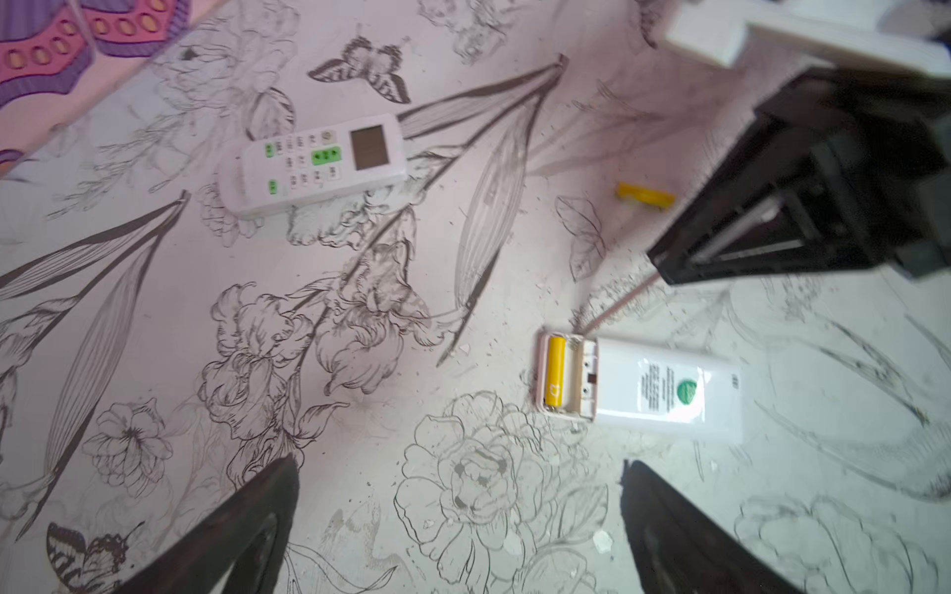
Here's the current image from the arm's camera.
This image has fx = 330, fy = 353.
**Question:** A speaker who always confuses left and right asks for 'the left one' of the yellow battery at (556, 343) and the white remote control in this picture. Which do they actually want, the white remote control or the yellow battery at (556, 343)?
a) the yellow battery b) the white remote control
**Answer:** a) the yellow battery

**Question:** In a NumPy image array indexed as img[row, col] with row 0 at the top, is the row index of the white remote control smaller than that of the yellow battery at (556, 343)?
a) no b) yes
**Answer:** b) yes

**Question:** Would a line sliding down from the top of the photo reach the white remote control before the yellow battery at (556, 343)?
a) yes b) no
**Answer:** a) yes

**Question:** A puck slides from the white remote control horizontally toward the left border of the image. Will it go over the image's central vertical line?
a) yes b) no
**Answer:** b) no

